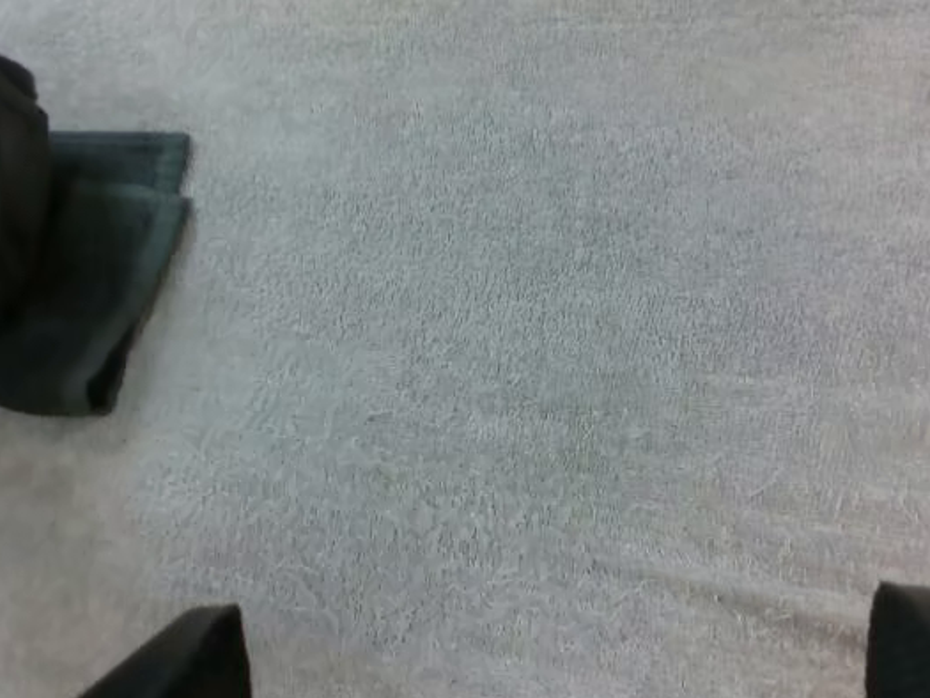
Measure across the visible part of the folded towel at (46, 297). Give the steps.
Real size ≈ 16.0 cm
Edges: (3, 406), (113, 133)
Apparent size = √((113 − 3)² + (406 − 133)²) = 294 px
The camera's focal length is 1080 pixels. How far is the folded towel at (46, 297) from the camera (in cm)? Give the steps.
Depth = focal length × real size / apparent size = 1080 × 16.0 / 294 = 58.8 cm
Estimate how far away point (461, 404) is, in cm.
46.9
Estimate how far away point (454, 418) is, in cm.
46.8
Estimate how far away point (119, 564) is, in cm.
51.0
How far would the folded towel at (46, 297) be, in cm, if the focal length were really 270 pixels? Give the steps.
Depth = focal length × real size / apparent size = 270 × 16.0 / 294 = 14.7 cm
